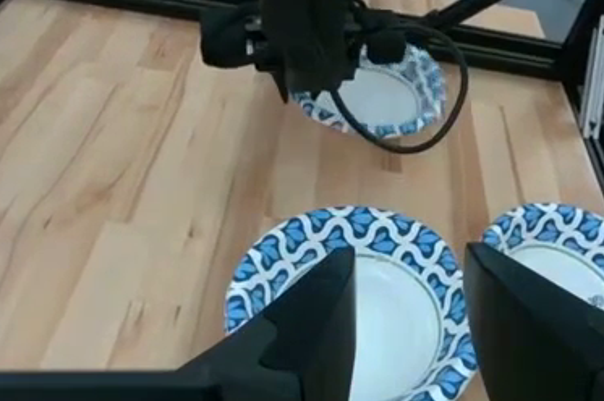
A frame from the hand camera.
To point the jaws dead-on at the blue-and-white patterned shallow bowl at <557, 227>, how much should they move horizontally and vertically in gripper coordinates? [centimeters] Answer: right by 17.7 cm, down by 16.0 cm
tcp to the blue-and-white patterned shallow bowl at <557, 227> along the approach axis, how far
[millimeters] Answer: 357 mm
